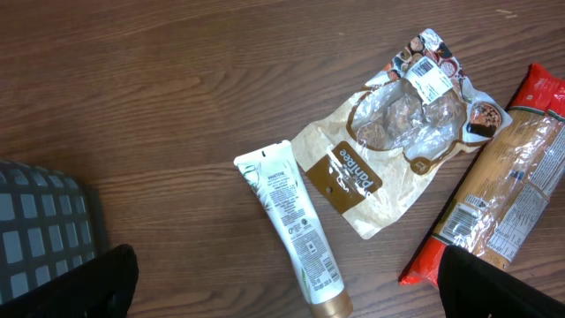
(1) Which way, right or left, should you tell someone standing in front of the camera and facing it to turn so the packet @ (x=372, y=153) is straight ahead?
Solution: left
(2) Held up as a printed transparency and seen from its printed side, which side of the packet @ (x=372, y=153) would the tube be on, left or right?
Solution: left
